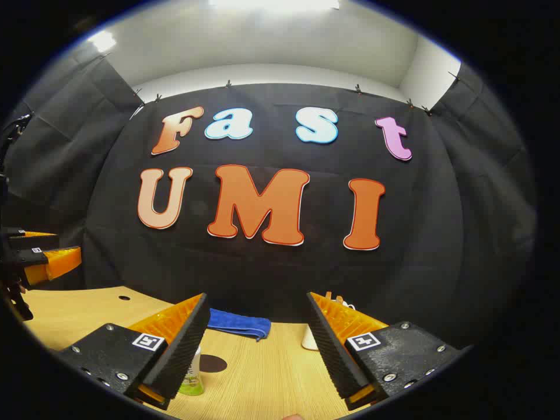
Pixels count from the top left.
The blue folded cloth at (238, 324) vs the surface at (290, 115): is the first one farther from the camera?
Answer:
Nope
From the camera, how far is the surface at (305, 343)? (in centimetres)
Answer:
Around 42.2cm
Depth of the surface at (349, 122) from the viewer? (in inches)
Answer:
Around 31.4in
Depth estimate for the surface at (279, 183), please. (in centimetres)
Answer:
Around 70.2cm
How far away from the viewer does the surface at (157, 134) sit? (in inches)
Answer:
Around 32.7in
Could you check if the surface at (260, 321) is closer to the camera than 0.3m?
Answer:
Nope
